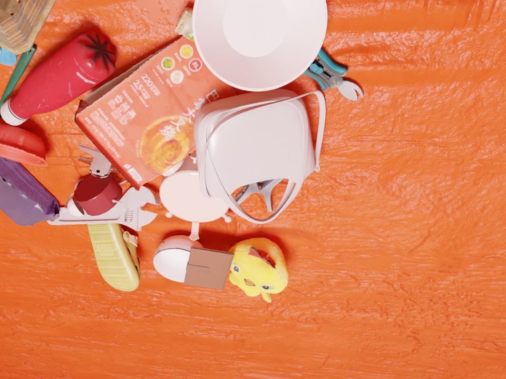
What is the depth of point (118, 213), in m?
0.961
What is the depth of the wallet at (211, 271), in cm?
97.7
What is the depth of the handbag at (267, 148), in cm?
76.1
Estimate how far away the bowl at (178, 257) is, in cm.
101.9
